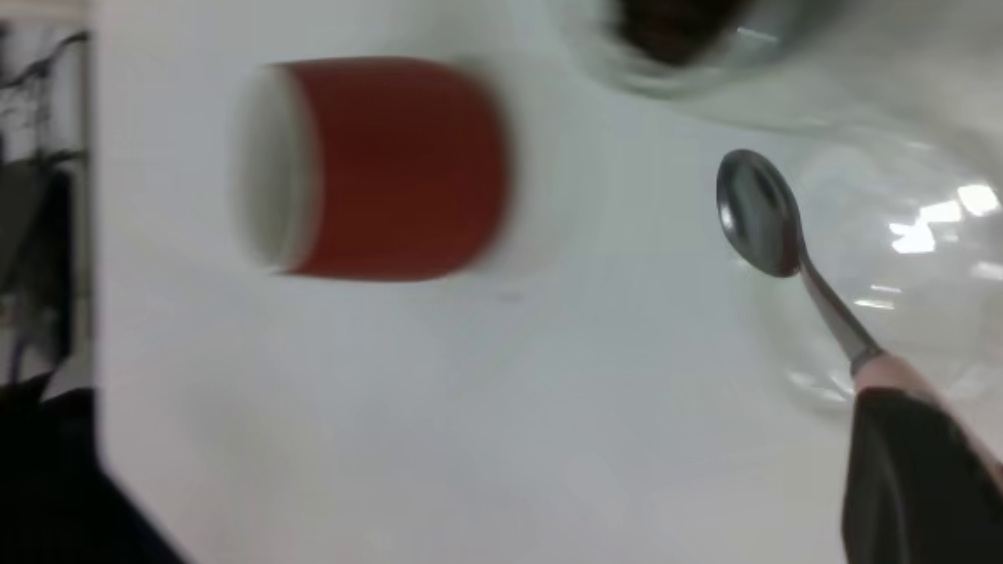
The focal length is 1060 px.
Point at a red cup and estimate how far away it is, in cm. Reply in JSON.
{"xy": [374, 178], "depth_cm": 38.8}
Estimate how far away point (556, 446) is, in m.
0.414
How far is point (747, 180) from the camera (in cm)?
22.7
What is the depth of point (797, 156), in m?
0.307
